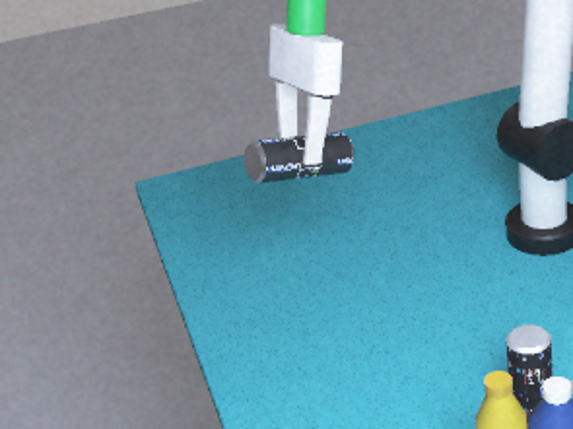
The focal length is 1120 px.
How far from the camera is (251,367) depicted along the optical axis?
1.538 m

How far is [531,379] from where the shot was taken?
1.282 m

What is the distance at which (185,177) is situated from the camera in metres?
2.032

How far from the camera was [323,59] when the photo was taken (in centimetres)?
133.4

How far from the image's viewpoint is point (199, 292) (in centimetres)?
171.5

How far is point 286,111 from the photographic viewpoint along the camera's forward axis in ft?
4.740

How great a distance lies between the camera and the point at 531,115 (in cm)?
156.4
